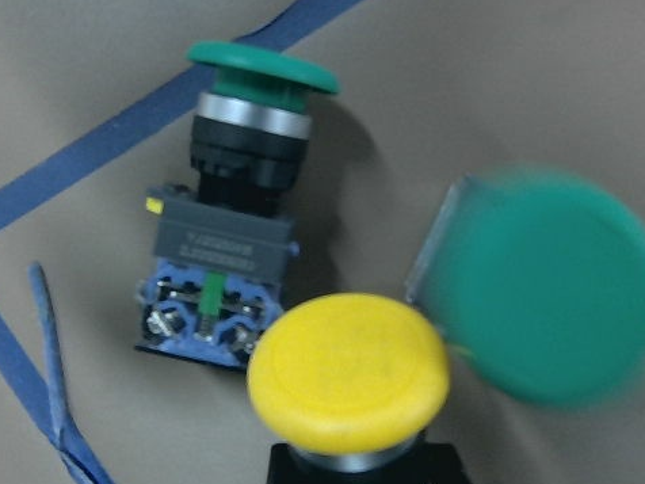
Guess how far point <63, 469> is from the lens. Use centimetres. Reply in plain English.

In this image, the depth of point <63, 469> is roughly 18.7 centimetres.

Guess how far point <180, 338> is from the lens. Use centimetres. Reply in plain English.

From where the picture was taken, point <180, 338> is about 15.5 centimetres away.

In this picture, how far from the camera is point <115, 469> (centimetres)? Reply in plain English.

Looking through the camera, point <115, 469> is about 18.8 centimetres away.

